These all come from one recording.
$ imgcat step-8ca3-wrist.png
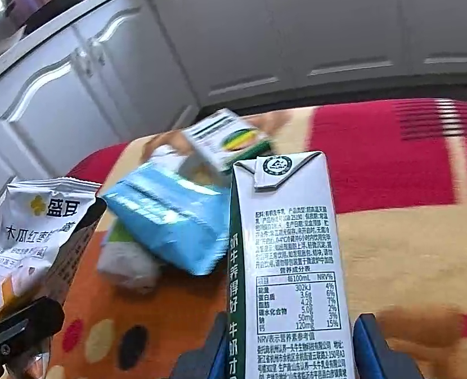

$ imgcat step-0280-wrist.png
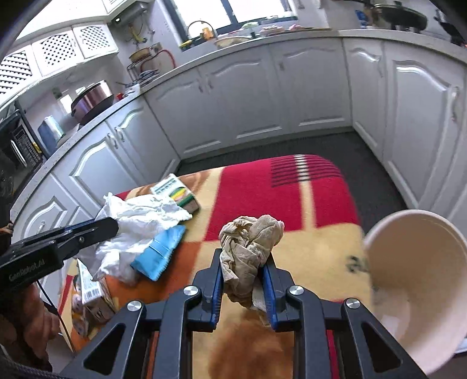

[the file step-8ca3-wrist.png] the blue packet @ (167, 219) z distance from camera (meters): 0.242
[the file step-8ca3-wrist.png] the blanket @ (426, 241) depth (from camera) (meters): 0.189
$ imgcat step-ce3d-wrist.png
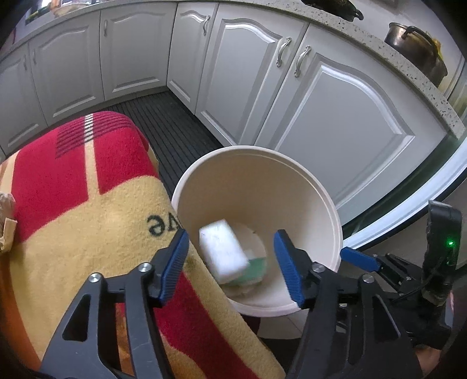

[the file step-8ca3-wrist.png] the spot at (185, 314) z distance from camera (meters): 0.224
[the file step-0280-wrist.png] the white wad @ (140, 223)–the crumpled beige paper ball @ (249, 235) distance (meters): 0.083
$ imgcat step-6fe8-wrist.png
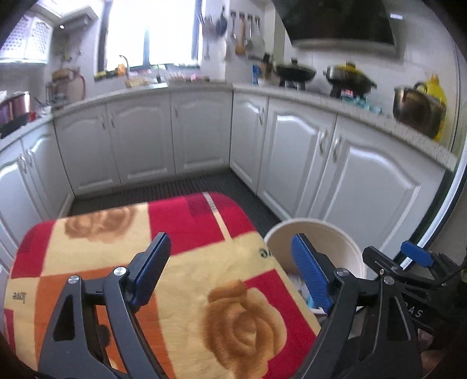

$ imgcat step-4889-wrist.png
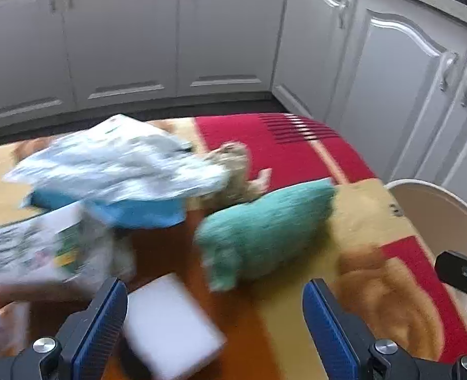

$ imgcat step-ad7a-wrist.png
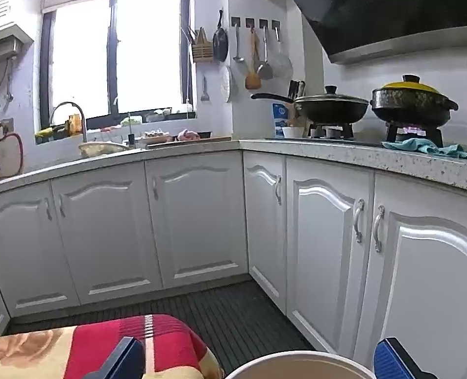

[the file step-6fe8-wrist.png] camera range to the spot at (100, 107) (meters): 0.848
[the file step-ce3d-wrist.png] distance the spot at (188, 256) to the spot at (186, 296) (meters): 0.030
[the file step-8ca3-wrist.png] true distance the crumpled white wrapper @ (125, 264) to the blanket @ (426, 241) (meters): 0.211
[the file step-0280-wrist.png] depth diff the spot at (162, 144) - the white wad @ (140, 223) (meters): 1.181
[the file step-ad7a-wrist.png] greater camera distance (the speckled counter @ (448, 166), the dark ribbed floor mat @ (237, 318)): dark ribbed floor mat
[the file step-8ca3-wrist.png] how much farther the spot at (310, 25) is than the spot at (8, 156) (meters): 0.437
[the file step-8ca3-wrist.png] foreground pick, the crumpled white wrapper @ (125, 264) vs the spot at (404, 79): crumpled white wrapper @ (125, 264)
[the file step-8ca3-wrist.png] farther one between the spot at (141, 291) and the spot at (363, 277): spot at (141, 291)
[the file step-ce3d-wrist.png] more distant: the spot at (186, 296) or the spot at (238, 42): spot at (238, 42)
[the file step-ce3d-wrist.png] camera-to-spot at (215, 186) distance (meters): 0.320
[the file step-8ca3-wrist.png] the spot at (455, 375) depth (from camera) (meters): 0.127
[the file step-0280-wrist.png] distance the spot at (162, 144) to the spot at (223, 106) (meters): 0.528
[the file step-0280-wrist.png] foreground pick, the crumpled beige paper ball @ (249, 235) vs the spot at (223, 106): crumpled beige paper ball @ (249, 235)
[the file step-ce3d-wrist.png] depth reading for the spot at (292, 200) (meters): 0.344
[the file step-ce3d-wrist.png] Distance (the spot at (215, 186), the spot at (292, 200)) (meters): 0.153
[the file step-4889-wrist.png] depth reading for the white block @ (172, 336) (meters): 0.150
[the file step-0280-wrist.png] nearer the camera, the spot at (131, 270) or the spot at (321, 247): spot at (321, 247)
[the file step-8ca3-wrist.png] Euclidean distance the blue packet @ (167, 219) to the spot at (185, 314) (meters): 0.068
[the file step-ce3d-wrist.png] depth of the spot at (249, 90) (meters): 0.574
